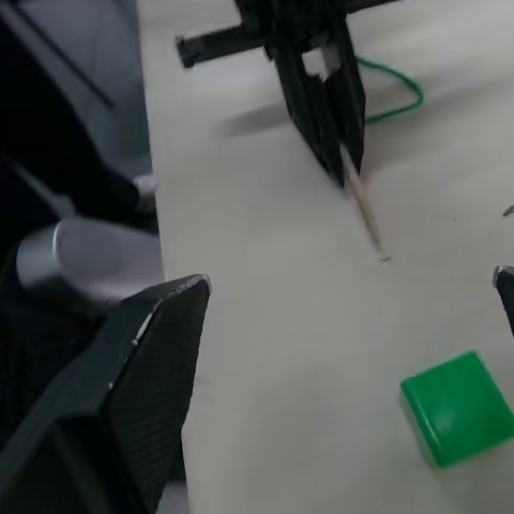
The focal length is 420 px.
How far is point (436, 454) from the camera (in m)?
0.122
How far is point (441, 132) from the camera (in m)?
0.209
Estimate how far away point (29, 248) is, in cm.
36.8
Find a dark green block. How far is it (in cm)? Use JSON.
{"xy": [458, 409], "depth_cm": 12.7}
